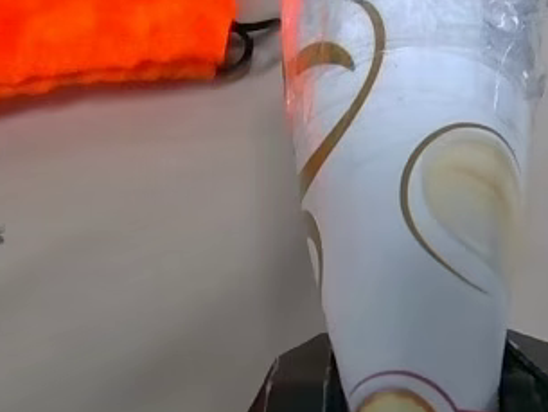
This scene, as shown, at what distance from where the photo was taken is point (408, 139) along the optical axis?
8.7 centimetres

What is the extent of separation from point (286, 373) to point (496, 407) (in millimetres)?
23

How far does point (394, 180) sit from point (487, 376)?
25 millimetres

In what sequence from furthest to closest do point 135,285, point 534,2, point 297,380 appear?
point 135,285 → point 534,2 → point 297,380

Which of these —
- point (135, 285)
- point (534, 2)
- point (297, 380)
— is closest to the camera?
point (297, 380)

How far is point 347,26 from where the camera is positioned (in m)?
0.099

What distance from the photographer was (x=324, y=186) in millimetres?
89

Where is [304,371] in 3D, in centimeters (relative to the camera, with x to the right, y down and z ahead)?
(0.3, 1.8, 7.7)

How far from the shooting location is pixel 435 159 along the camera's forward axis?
8.5 cm

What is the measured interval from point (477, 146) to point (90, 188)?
11.1 cm

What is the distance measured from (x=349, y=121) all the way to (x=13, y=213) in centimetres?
10.5

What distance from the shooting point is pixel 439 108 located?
0.090 m

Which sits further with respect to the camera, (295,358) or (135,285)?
(135,285)

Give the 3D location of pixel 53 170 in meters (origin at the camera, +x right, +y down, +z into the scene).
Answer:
(-0.053, -0.008, 0.178)

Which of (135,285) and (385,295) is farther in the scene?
(135,285)

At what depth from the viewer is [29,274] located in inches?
6.25

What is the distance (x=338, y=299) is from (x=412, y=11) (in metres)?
0.043

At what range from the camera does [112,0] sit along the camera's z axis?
0.197 meters

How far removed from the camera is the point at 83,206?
0.172m

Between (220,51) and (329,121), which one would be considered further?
(220,51)

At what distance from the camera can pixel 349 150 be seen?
0.089 m

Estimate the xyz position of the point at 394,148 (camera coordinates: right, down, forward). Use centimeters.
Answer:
(1.5, -0.7, 8.6)
